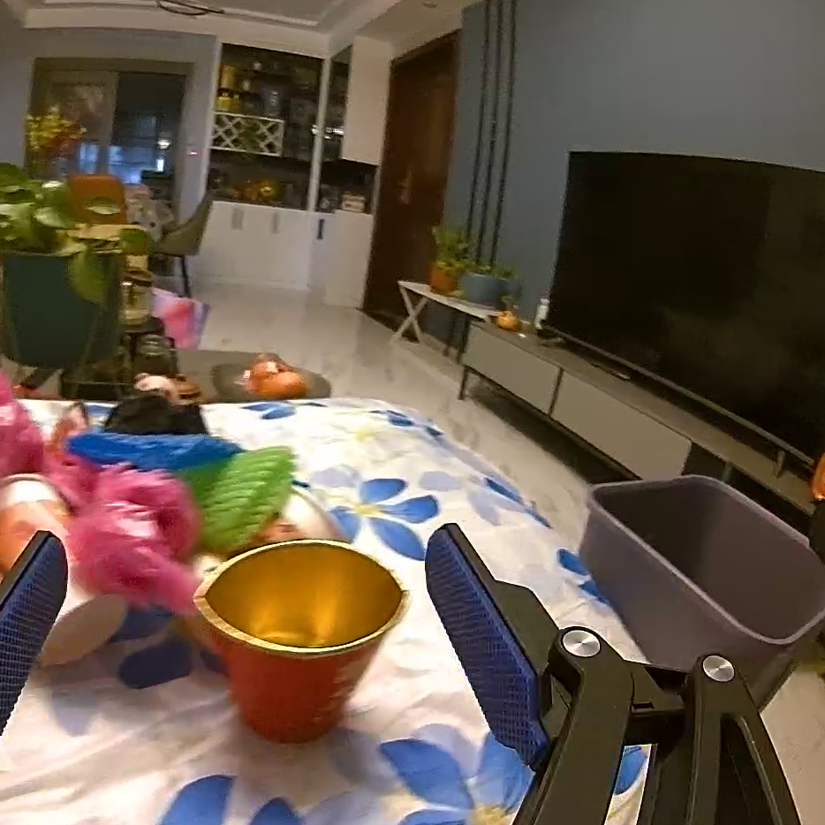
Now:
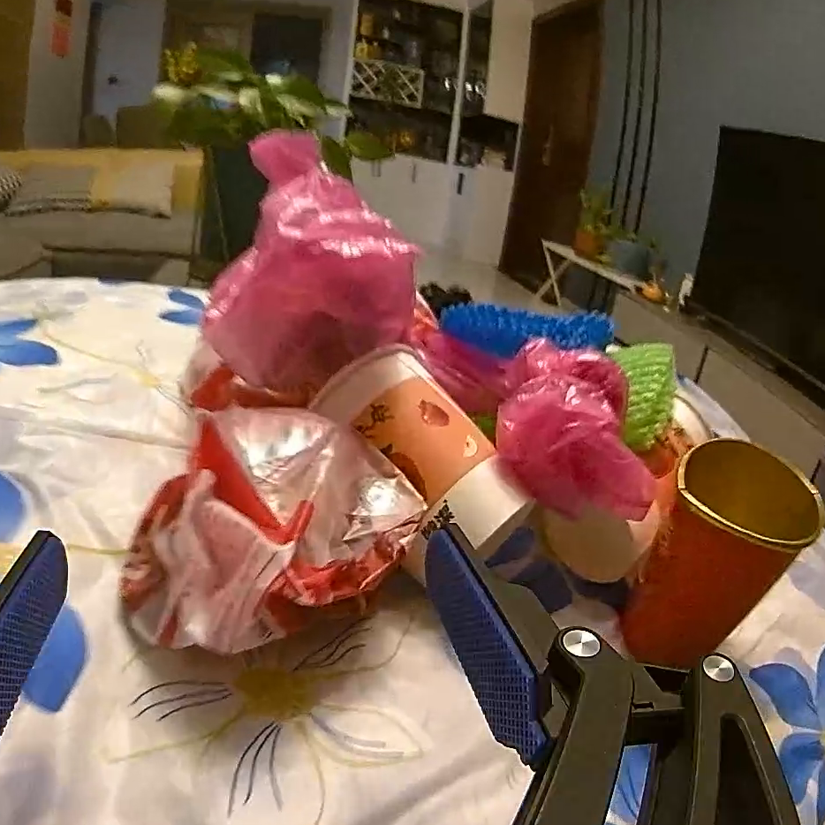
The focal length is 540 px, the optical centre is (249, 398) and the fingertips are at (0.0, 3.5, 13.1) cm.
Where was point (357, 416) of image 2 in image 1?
out of view
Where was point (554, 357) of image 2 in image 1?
[117, 482]
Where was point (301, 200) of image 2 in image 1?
out of view
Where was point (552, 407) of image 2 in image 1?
[94, 529]
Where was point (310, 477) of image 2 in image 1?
out of view
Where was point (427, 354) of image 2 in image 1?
[61, 474]
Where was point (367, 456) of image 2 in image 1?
out of view
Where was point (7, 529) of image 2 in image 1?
out of view
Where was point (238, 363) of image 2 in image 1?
out of view
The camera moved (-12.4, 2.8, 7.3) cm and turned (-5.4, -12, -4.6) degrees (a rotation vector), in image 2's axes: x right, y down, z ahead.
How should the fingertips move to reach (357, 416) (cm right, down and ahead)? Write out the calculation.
In image 1: out of view, so can't triangulate
Estimated depth ≈ 19.1 cm
Right of the camera = (x - centre x) · depth / focal length = (357 - 249) · 19.1 / 540 = 3.8 cm
Down from the camera = (y - centre y) · depth / focal length = (416 - 398) · 19.1 / 540 = 0.6 cm
Offset = (right, down, depth) - fingertips = (3.8, 0.6, 19.1) - (0.0, 3.5, 13.1) = (3.8, -2.9, 6.0) cm
Between the fingers? no
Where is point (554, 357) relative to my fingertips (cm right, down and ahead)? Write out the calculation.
In image 1: (117, 482)
Lens distortion: too large to triangulate
Estimated depth ≈ 17.8 cm
Right of the camera ≈ 11.4 cm
Down from the camera ≈ -1.5 cm
Offset = (right, down, depth) - fingertips = (11.4, -1.5, 17.8) - (0.0, 3.5, 13.1) = (11.4, -5.0, 4.7) cm
Between the fingers? no
